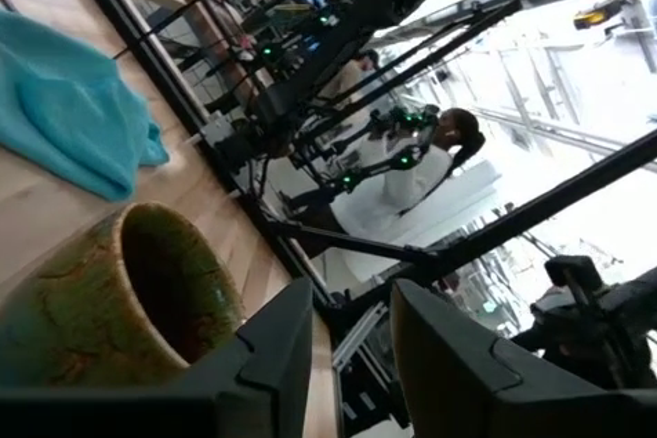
Horizontally in the image, is the tan mug on the left or the right of the blue cloth at (x=15, y=79)?
right
The blue cloth at (x=15, y=79) is staying where it is; to get the tan mug there, must it go farther from the camera or closer to it?
farther
Moving the blue cloth at (x=15, y=79) toward the tan mug: up or down, as seen in the picture?
down
